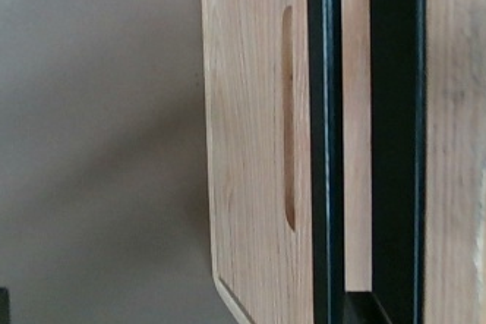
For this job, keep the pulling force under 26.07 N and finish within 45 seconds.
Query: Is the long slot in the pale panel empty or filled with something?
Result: The slot is empty.
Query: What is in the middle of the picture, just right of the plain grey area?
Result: It is a light wooden panel with a rounded corner and a long groove cut into it.
Query: fingertip offset to the spot near (460,96) in gripper frame, in centimetres? Roughly is fine. Write numbers in words.
Result: Nine centimetres right, then five centimetres up, then one centimetre forward.
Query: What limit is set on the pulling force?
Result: The pulling force must stay under 26.07 N.
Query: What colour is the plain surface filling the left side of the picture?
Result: Grey
